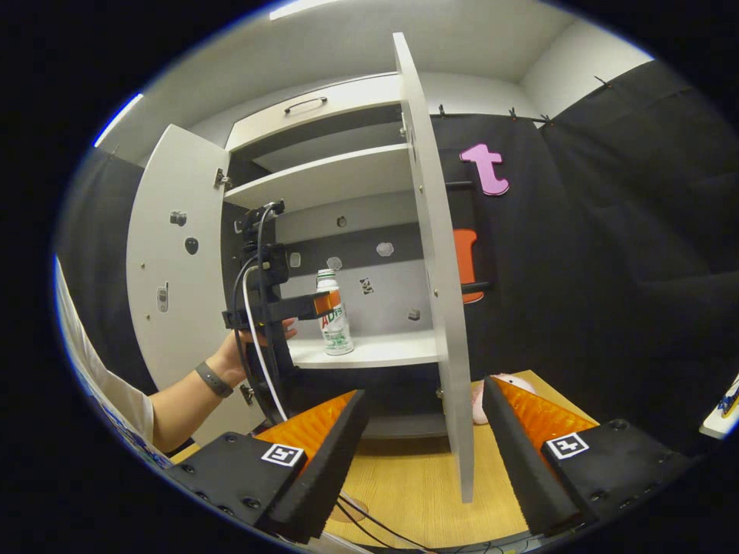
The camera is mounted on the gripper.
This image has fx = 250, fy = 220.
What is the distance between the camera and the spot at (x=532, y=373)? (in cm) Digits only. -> 73.3
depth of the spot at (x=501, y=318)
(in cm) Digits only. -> 75.8
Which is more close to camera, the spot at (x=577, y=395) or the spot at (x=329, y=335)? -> spot at (x=329, y=335)
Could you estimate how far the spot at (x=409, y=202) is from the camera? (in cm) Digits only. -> 65.6
